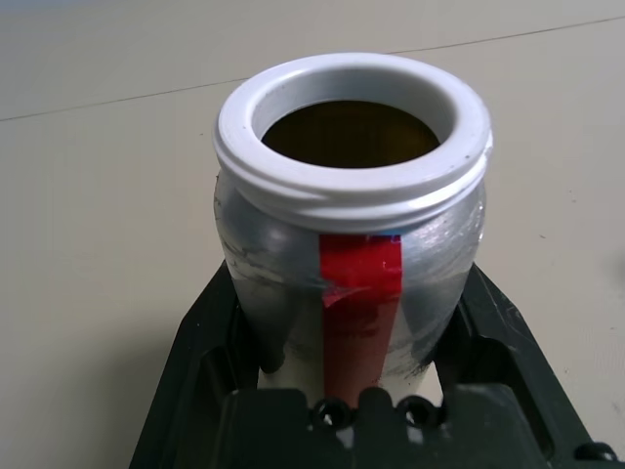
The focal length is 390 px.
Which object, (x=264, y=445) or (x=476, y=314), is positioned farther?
(x=476, y=314)

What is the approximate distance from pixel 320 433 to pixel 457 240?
38 mm

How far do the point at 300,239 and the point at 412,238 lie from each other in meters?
0.02

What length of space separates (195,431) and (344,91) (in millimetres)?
72

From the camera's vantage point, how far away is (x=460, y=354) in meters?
0.08

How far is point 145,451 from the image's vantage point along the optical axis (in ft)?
0.20

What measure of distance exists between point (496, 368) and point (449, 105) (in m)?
0.05

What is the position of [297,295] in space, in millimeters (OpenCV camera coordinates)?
(-3, 10, 66)

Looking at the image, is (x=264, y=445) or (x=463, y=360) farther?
(x=463, y=360)

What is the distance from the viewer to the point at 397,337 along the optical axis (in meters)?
0.07

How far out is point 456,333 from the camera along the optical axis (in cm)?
8.3

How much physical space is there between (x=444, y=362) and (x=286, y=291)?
1.85 inches

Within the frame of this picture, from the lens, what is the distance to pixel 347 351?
74 mm

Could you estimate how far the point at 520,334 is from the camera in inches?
2.98

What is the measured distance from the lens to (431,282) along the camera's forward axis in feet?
0.22

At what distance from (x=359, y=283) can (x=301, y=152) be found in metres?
0.04

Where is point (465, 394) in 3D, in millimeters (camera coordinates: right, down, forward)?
(25, 26, 63)

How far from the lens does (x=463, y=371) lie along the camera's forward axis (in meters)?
0.08

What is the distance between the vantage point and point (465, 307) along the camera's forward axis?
3.26 inches

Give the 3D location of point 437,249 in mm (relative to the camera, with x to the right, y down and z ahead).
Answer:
(20, 2, 63)
